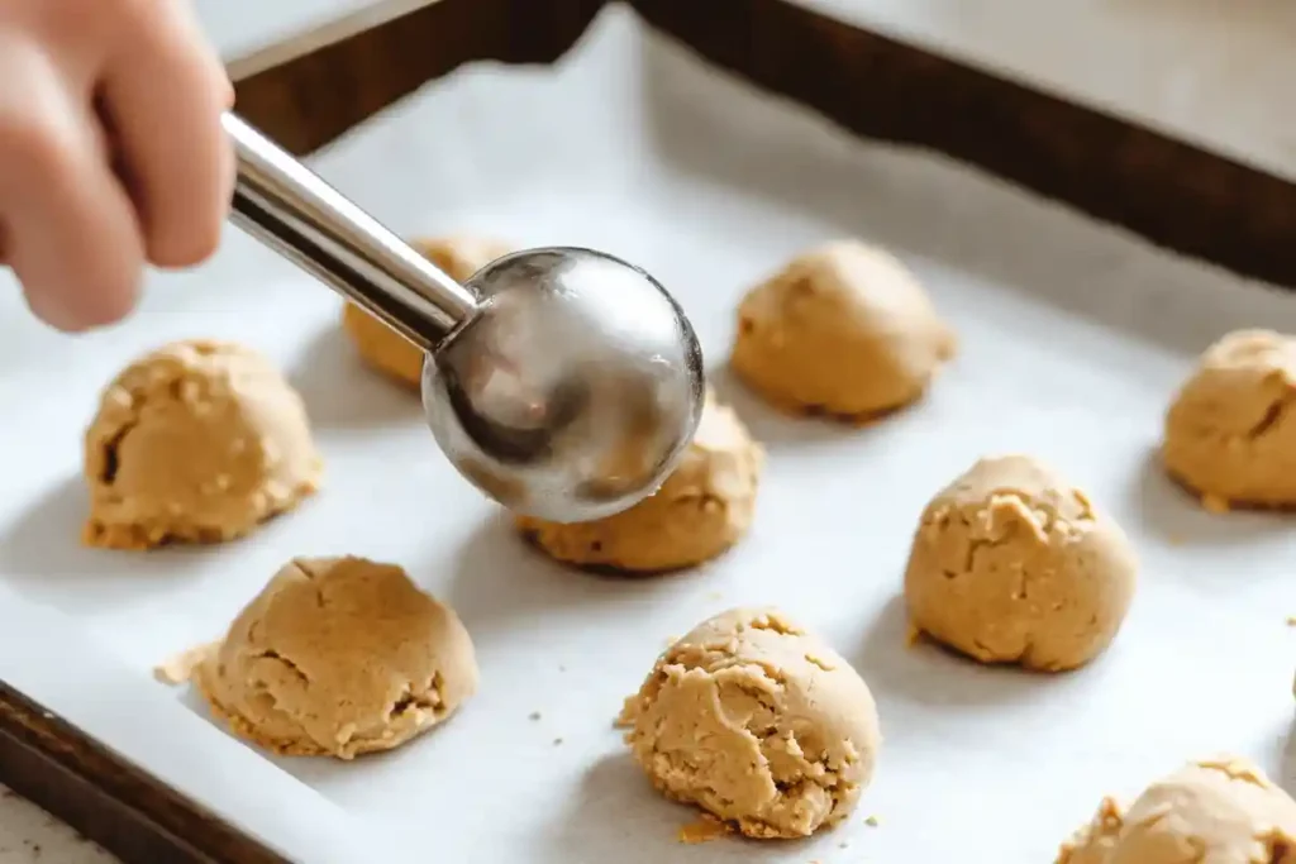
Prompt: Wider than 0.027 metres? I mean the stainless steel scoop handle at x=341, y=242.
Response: no

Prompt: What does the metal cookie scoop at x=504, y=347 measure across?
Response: 0.041 metres

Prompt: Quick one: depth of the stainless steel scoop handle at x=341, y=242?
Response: 0.373 metres

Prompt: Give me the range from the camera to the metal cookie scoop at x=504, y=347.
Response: 0.402 metres

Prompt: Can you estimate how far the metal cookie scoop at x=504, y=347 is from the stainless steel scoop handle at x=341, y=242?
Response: 0.041 metres

